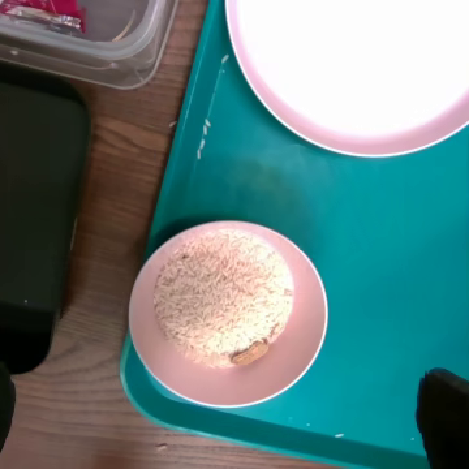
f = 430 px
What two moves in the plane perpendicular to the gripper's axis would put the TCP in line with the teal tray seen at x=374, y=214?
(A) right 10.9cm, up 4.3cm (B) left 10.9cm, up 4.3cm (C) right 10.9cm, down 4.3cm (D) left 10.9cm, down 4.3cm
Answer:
(C)
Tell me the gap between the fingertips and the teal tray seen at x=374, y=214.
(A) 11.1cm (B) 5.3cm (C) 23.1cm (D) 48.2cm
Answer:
(C)
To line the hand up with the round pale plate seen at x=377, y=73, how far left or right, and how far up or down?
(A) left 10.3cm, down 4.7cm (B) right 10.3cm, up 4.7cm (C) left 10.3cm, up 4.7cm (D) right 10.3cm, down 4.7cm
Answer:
(B)
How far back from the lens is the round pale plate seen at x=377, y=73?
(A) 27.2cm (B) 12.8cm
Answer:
(A)
